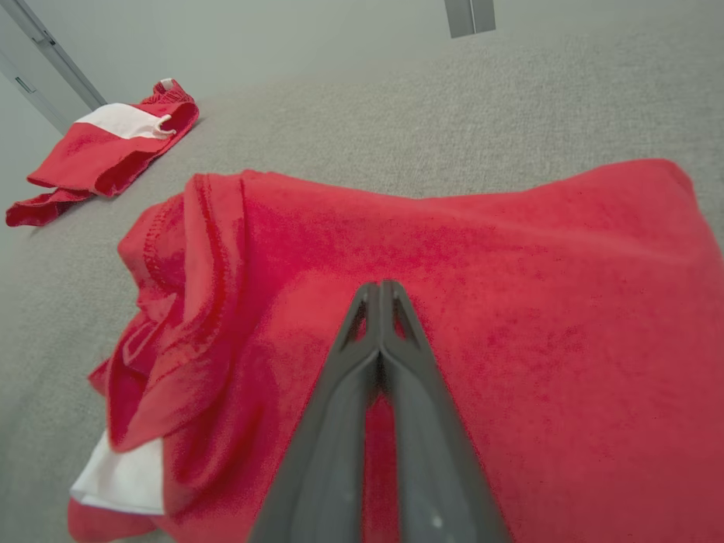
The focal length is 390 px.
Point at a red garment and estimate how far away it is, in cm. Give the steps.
Location: (115, 140)
Edges: (26, 224), (178, 83)
Apparent size = sqrt((178 - 26)**2 + (224 - 83)**2) = 207 px
Physical size ~ 22.8 cm
Depth = focal length * physical size / apparent size = 390 * 22.8 / 207 = 43.0 cm
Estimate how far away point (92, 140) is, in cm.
41.8
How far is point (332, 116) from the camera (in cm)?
29.8
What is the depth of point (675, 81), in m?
0.191
